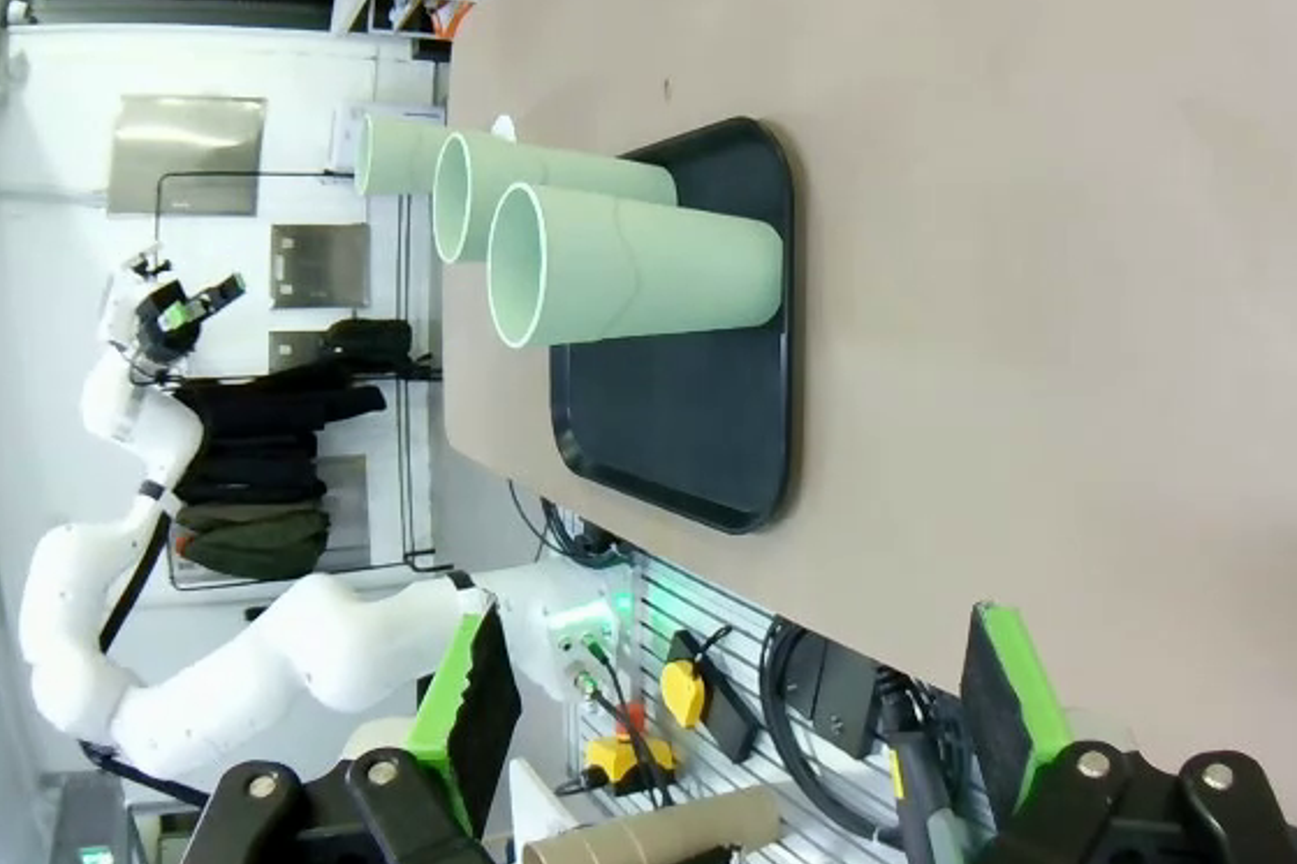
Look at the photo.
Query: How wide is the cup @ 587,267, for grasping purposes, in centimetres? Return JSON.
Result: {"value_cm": 7.2}
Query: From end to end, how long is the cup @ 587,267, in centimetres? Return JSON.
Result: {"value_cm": 16.9}
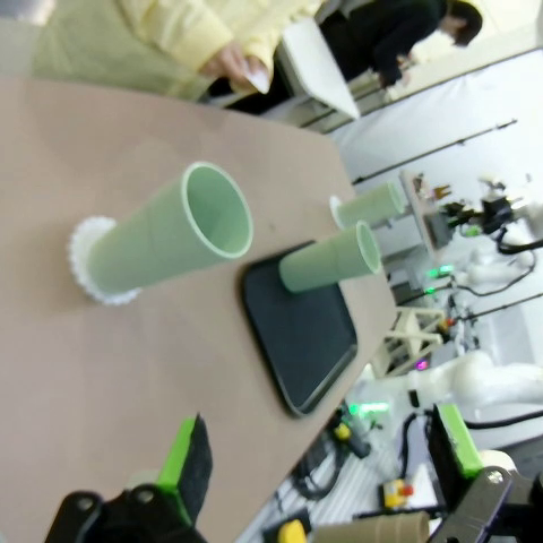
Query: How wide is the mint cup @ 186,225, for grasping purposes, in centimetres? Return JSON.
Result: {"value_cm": 7.1}
